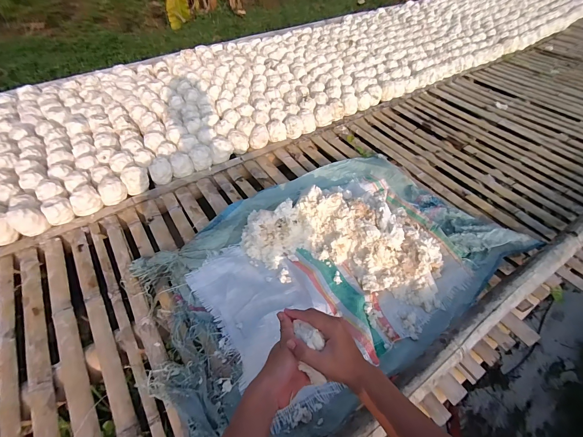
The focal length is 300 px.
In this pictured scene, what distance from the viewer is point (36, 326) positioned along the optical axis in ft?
2.356

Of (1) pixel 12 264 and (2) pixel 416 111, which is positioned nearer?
(1) pixel 12 264

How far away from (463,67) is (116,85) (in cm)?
178.9

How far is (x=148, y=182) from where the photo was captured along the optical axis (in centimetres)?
104.9

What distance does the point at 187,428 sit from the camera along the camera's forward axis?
562 millimetres

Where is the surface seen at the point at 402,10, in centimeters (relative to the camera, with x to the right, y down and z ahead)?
(79.0, -148.8, 211.0)

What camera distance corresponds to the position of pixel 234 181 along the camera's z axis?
1105mm

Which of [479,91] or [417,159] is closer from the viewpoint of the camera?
[417,159]

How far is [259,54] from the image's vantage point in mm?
1630

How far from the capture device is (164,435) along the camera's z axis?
0.581 m

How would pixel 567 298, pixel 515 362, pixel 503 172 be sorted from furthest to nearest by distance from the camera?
1. pixel 567 298
2. pixel 515 362
3. pixel 503 172

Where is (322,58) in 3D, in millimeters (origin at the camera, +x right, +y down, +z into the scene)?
(167, -860, 1588)

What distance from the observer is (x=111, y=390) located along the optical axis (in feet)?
2.076

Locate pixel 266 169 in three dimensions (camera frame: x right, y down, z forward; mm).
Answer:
(-96, -192, 1146)

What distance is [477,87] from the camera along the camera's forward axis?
5.146ft

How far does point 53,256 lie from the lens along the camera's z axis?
2.854ft

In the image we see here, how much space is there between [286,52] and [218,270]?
1.360m

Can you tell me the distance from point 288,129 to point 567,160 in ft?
3.630

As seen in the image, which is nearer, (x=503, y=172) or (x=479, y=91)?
(x=503, y=172)

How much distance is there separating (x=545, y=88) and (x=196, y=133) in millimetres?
1783

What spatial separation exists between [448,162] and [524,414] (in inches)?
42.46

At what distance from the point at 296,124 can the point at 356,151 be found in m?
0.276

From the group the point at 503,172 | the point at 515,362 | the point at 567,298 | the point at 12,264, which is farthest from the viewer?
the point at 567,298
